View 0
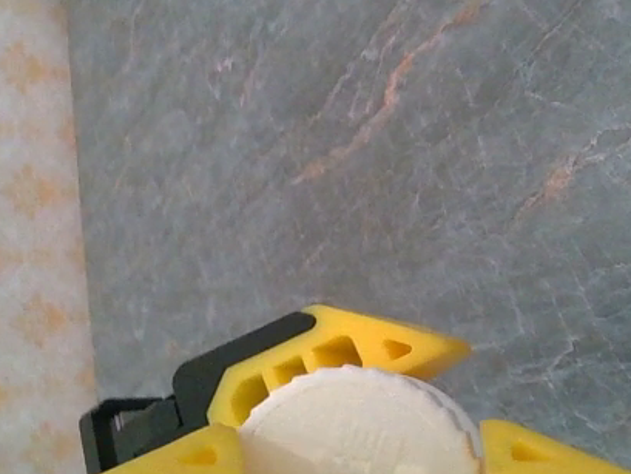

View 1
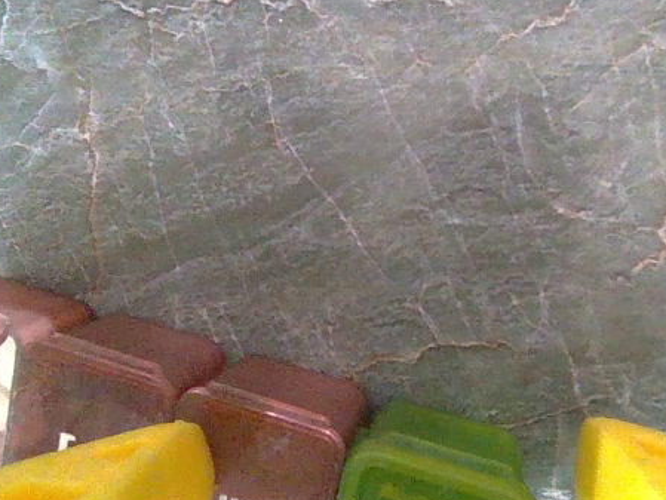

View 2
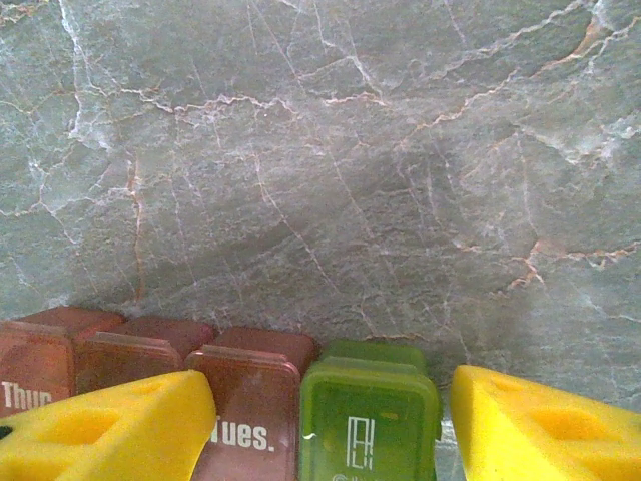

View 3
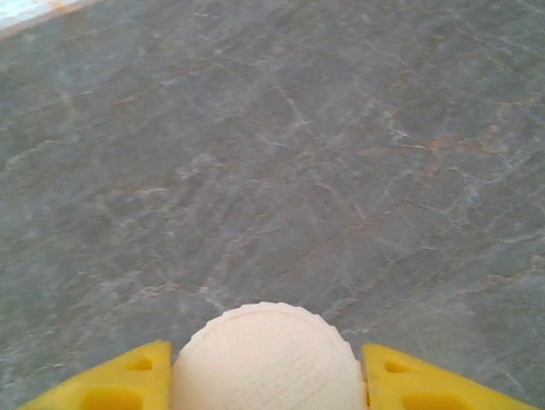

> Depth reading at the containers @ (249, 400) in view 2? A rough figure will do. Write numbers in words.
ninety-one millimetres
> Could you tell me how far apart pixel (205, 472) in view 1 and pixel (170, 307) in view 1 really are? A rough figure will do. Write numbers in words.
thirty-five millimetres
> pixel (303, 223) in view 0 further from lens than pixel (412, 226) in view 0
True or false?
true
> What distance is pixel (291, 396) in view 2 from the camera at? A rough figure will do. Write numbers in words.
eighty-nine millimetres
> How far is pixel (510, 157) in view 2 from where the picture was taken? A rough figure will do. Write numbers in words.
ninety-three millimetres
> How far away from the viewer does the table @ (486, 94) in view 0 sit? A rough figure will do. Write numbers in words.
two hundred ninety-two millimetres
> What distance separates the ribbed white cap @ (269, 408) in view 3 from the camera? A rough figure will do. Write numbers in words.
seventy-six millimetres
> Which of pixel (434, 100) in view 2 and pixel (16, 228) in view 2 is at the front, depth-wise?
pixel (434, 100) in view 2
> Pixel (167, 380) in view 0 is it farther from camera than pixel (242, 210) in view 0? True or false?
true
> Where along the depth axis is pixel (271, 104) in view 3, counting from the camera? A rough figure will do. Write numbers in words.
two hundred eighty-four millimetres
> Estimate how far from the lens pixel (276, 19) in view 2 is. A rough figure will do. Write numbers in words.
one hundred millimetres
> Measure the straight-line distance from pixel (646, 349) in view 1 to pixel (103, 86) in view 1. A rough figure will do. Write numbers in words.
one hundred twelve millimetres
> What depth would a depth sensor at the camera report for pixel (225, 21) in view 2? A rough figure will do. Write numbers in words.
one hundred two millimetres
